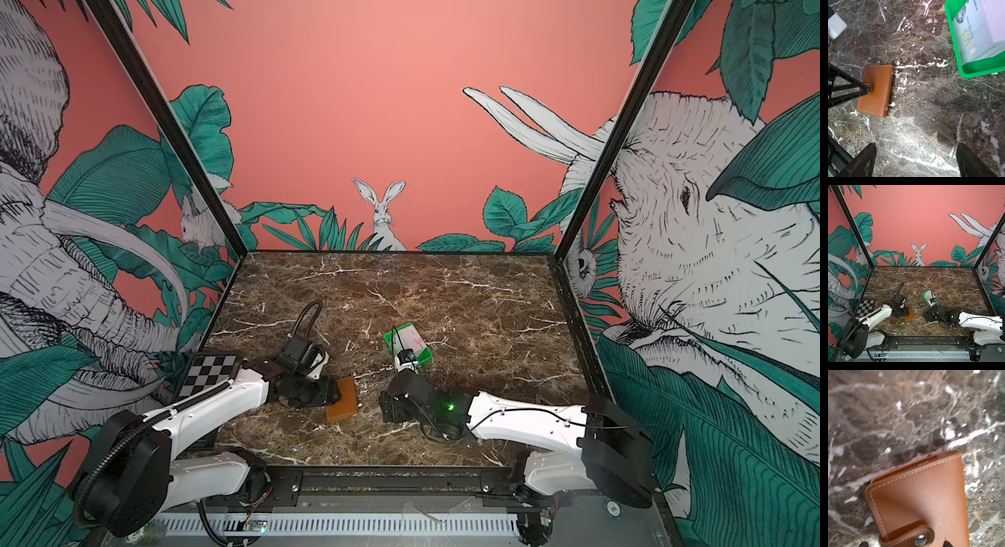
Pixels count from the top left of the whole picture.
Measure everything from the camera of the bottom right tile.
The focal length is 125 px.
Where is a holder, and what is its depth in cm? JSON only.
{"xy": [922, 500], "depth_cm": 9.4}
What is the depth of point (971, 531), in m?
0.15
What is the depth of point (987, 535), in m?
0.16
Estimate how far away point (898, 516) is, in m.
0.09
